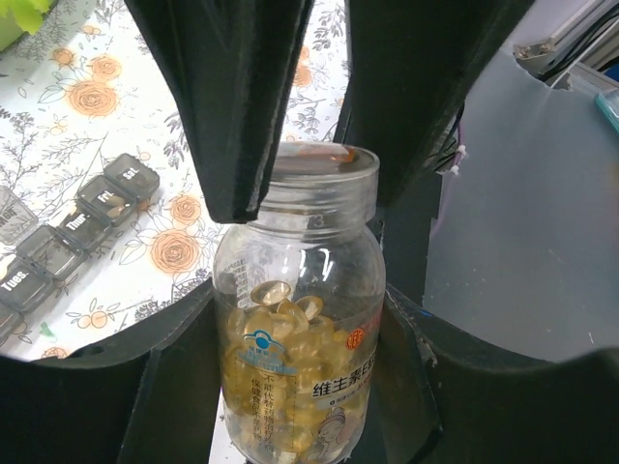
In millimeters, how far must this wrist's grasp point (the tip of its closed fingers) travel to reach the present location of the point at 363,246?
55

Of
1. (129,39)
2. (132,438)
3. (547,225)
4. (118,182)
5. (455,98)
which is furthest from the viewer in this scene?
(547,225)

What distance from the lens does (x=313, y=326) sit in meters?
0.094

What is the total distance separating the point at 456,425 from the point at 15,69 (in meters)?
0.444

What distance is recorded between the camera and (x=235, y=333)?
10.0cm

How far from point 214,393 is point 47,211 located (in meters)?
0.268

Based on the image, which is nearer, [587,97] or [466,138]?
[466,138]

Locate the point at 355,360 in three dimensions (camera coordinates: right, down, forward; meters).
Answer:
(0.014, 0.034, 0.102)

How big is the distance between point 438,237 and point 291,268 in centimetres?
36.1

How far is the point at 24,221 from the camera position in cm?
27.0

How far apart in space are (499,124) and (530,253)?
19.7 cm

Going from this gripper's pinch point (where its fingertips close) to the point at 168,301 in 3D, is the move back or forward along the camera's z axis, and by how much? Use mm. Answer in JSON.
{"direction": "forward", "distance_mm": 157}

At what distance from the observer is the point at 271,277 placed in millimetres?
93

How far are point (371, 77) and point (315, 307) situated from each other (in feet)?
0.212

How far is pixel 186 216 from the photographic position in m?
0.339

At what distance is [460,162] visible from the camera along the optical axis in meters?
0.476

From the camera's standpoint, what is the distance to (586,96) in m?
0.634

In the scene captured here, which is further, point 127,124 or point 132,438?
point 127,124

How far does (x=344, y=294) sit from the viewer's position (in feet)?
0.313

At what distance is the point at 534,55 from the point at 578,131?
144mm

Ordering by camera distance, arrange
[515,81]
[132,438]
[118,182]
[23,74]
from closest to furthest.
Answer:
[132,438] < [118,182] < [23,74] < [515,81]

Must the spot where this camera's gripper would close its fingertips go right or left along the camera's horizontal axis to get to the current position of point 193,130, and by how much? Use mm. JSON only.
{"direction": "left", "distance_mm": 21}

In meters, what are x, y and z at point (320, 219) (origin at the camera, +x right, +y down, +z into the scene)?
(0.004, -0.004, 0.088)

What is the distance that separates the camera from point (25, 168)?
0.313 meters

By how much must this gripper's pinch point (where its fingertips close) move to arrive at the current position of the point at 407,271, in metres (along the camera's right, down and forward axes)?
(0.109, 0.018, 0.237)

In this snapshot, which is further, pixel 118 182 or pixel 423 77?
pixel 118 182

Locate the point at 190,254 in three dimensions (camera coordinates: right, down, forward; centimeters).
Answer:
(-9.6, 1.7, 32.7)
